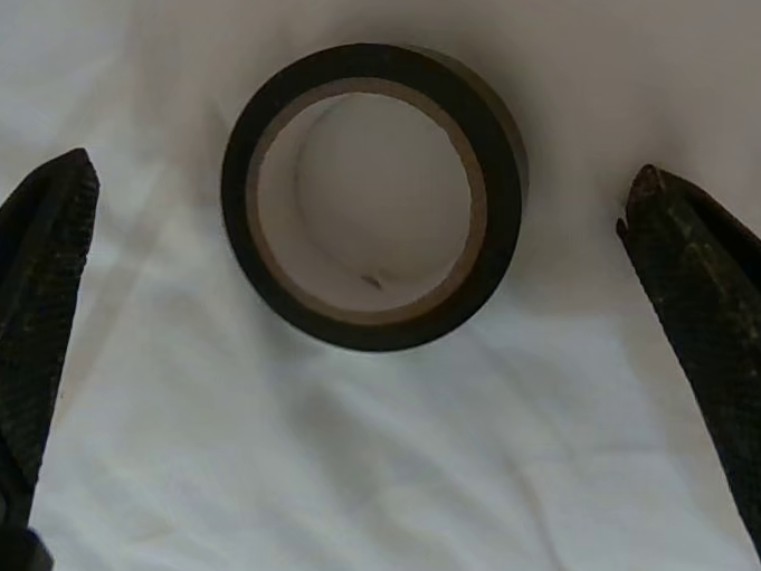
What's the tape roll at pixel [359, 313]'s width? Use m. 0.056 m
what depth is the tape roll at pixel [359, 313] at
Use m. 0.139 m
